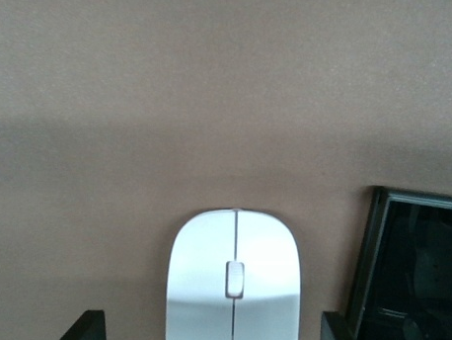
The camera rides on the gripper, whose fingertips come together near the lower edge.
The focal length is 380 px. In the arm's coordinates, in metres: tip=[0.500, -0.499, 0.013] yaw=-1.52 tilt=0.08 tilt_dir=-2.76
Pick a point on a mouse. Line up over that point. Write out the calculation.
Mouse: pixel (232, 287)
Going straight down, the gripper lands at: (213, 334)
Gap right in the image ~ 0.009 m
Gap up in the image ~ 0.024 m
Image right, in the arm's axes = (cos(yaw), sin(yaw)) = (cos(-1.52), sin(-1.52)) = (0.051, -0.999)
Image up, in the arm's axes = (-sin(yaw), cos(yaw)) = (0.999, 0.051)
Move = gap right * image right + gap up * image up = 0.009 * (0.051, -0.999) + 0.024 * (0.999, 0.051) = (0.024, -0.008) m
Target = tip + move = (0.500, -0.499) + (0.024, -0.008) = (0.524, -0.507) m
Distance to move = sqrt(0.024**2 + (-0.008)**2) = 0.025 m
Lined up to begin with (within 0.02 m)? 0.025 >= 0.02, so no
